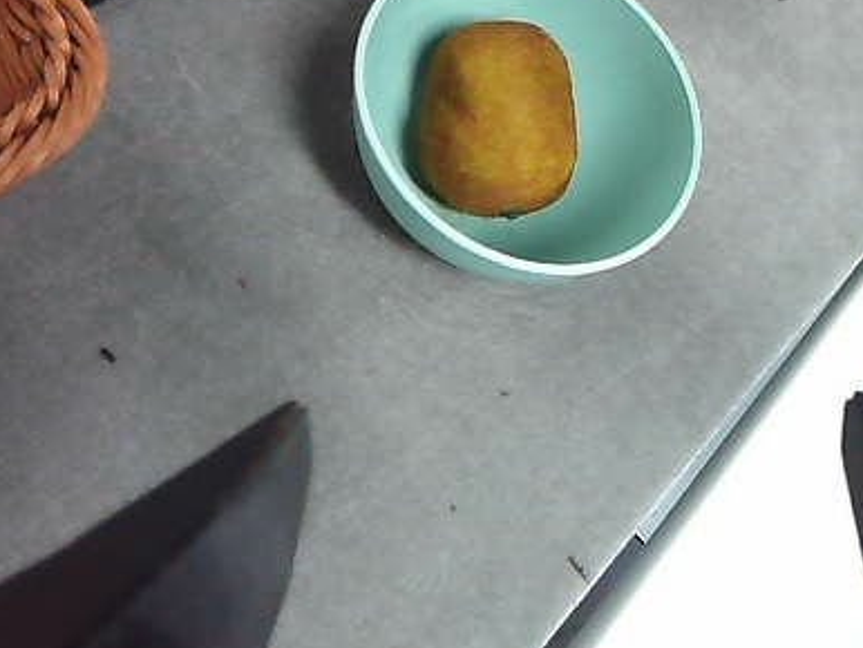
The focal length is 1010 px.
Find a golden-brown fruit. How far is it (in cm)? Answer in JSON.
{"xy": [497, 119], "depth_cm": 33.8}
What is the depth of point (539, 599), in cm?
32.0
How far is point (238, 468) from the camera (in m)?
0.103
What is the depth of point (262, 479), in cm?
10.5
